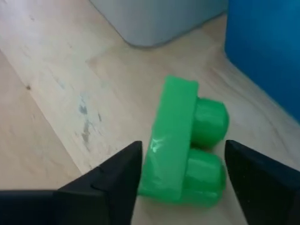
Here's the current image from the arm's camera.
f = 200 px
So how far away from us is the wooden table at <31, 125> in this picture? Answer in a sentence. The distance from the camera to the wooden table at <31, 125> is 142 millimeters.
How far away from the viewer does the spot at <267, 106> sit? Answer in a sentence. The photo places the spot at <267, 106> at a depth of 132 millimeters.
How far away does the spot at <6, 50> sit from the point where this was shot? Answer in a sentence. The range from the camera to the spot at <6, 50> is 180 millimeters.
